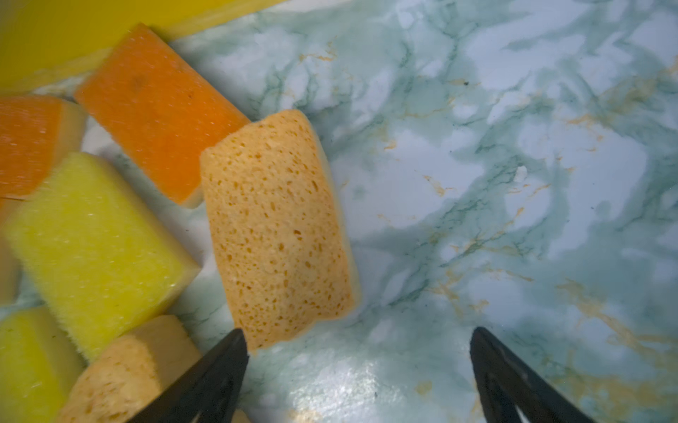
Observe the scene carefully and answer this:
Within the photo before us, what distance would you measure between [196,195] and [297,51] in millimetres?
123

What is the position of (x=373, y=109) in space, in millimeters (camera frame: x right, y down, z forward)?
(17, -65, 168)

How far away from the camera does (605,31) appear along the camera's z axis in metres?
0.16

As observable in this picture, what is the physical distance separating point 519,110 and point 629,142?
68 mm

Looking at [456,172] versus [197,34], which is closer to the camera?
[456,172]

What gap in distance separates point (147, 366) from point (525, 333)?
0.667 feet

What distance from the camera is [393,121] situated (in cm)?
16.6

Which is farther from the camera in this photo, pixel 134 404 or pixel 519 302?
pixel 519 302

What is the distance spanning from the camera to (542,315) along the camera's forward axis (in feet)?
0.46

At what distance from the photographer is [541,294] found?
14.1 centimetres

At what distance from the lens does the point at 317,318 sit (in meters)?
0.12

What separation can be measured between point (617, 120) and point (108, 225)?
0.34 meters

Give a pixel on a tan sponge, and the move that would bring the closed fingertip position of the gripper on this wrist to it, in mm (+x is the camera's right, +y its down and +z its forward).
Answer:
(274, 226), offset (-40, -41, 30)

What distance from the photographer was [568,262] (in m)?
0.14

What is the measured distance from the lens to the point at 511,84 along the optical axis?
0.16 m

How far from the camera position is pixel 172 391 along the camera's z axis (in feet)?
0.21

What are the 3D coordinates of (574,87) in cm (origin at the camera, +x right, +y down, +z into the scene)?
(15.1, -7.5, 15.9)

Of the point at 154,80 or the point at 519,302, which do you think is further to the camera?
the point at 154,80
